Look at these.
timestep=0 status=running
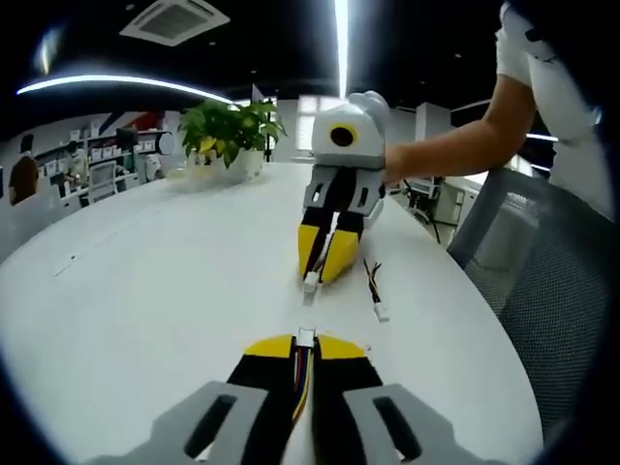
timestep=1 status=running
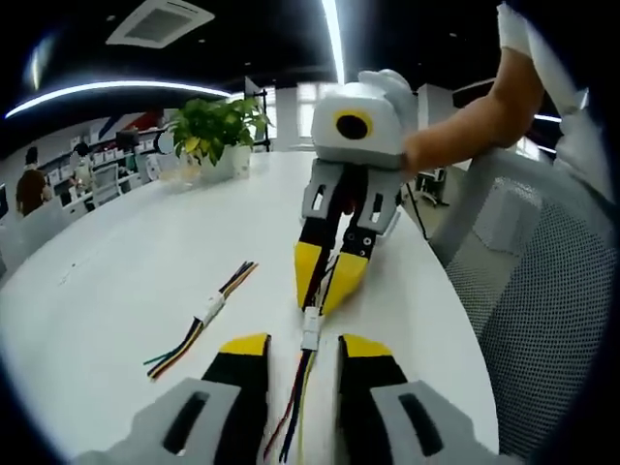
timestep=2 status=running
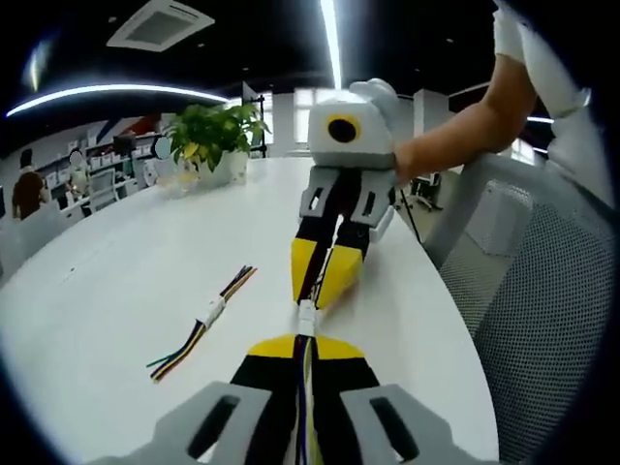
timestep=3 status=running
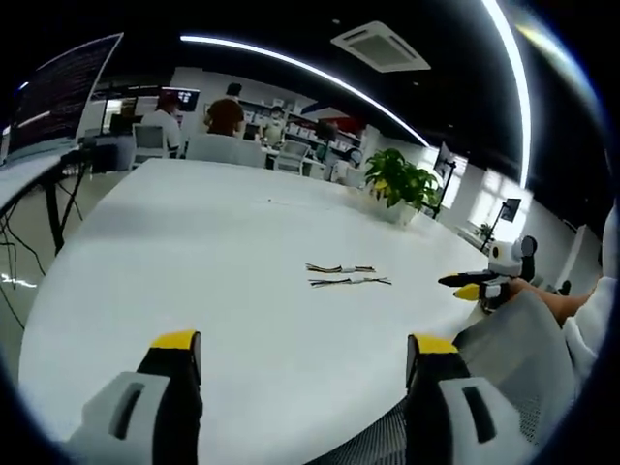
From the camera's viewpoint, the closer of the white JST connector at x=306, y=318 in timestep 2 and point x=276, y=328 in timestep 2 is the white JST connector at x=306, y=318 in timestep 2.
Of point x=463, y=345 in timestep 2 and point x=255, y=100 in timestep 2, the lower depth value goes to point x=463, y=345 in timestep 2.
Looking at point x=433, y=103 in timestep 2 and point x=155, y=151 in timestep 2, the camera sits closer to point x=155, y=151 in timestep 2.
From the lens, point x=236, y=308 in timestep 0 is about 15.3 cm away.
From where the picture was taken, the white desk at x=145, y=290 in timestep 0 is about 15.1 cm away.
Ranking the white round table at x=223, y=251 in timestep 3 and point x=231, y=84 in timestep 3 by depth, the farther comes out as point x=231, y=84 in timestep 3.
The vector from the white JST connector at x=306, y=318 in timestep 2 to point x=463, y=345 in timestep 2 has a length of 13.9 cm.
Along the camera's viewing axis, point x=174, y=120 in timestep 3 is 146.9 cm out.
